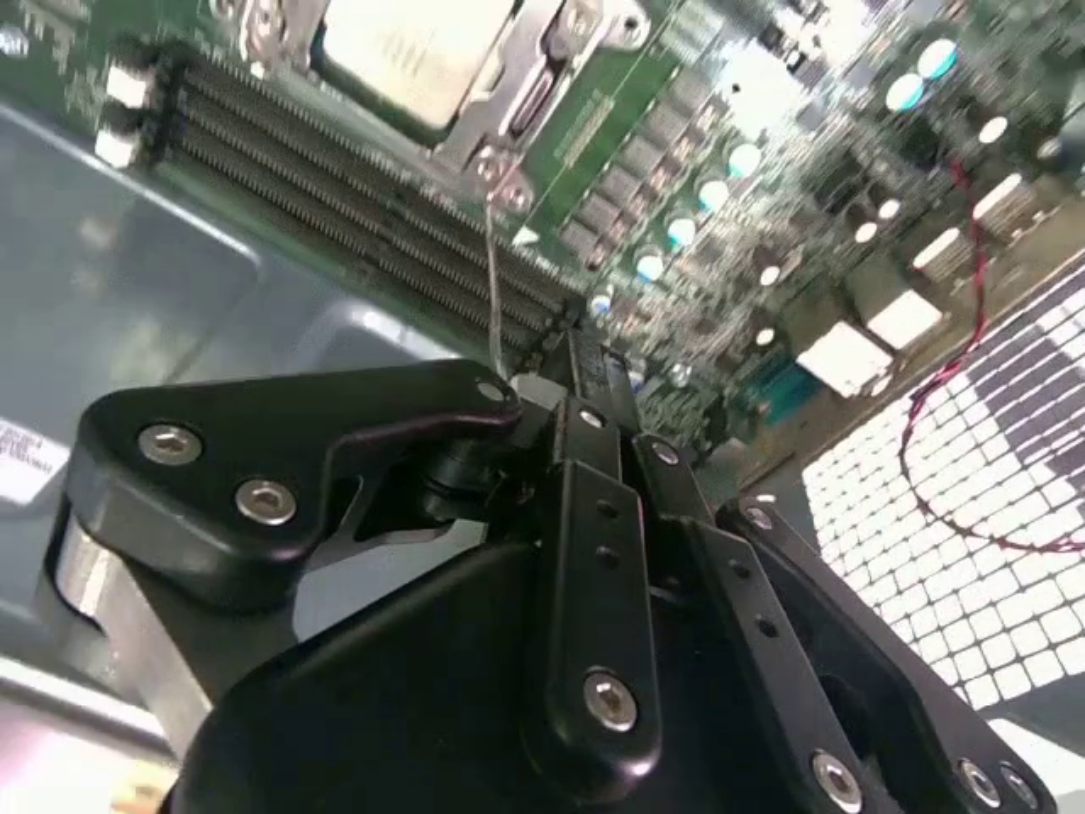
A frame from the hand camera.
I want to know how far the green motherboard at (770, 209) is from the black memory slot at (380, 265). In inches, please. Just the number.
5.0
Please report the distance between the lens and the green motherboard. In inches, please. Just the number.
7.9
